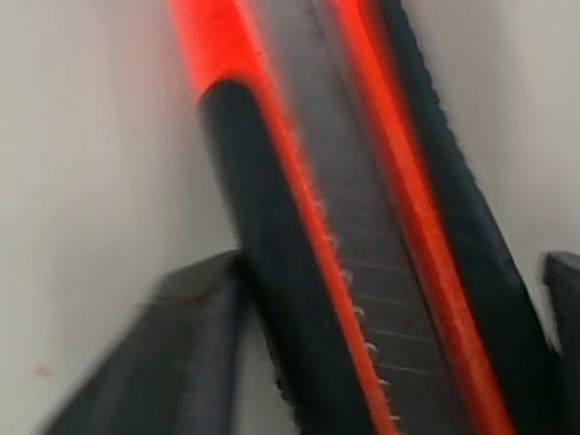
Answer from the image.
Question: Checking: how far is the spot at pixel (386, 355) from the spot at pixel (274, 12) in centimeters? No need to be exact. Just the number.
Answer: 5

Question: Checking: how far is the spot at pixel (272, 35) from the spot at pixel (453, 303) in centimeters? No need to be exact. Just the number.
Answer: 4

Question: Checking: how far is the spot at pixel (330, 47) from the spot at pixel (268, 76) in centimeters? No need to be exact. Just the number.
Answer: 1

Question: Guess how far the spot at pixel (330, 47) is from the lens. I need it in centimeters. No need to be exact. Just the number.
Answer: 10

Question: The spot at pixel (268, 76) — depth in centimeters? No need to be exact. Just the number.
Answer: 10

